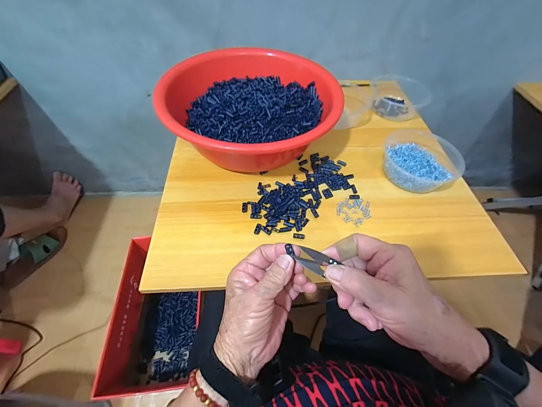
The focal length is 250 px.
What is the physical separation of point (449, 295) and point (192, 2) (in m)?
1.173

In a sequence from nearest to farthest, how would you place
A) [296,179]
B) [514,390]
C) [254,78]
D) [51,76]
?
[514,390] → [296,179] → [254,78] → [51,76]

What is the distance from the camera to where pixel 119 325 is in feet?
2.047

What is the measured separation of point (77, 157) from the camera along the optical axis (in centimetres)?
94.5

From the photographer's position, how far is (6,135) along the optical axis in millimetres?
757

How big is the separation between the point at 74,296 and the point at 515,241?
68.00 inches

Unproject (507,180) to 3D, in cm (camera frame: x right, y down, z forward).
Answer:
(107.9, -10.5, 115.3)

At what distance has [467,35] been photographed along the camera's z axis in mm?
673

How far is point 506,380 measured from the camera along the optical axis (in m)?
0.206

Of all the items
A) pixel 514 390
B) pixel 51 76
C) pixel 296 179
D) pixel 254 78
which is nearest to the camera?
pixel 514 390

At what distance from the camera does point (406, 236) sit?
430 mm

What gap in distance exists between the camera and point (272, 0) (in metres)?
0.600

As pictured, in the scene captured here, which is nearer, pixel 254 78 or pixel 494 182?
pixel 254 78

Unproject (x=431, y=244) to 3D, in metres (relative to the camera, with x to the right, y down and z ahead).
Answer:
(0.272, 0.069, 0.426)

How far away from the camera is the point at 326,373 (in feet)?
0.962

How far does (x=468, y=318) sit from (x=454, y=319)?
88.6 centimetres

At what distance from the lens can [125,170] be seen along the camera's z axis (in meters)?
0.996

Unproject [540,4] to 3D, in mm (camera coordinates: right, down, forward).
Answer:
(736, -543, 689)

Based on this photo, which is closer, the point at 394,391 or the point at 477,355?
the point at 477,355

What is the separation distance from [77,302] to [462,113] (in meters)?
1.428

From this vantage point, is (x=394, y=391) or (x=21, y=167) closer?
(x=394, y=391)

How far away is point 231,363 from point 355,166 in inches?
16.75

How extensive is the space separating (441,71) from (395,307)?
0.799 meters
